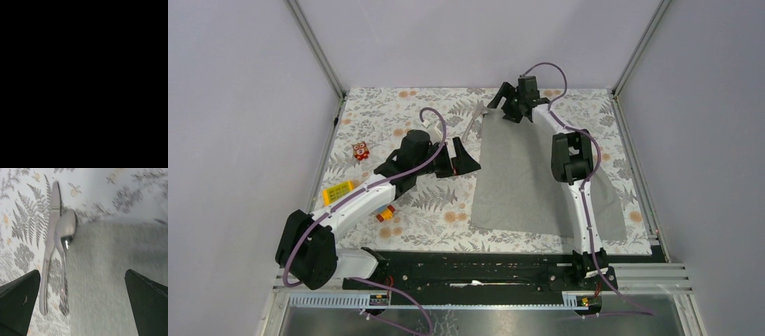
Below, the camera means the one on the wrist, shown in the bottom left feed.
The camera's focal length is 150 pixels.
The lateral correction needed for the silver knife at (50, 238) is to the left.
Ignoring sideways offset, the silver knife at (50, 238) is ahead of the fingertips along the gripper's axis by 8 centimeters.
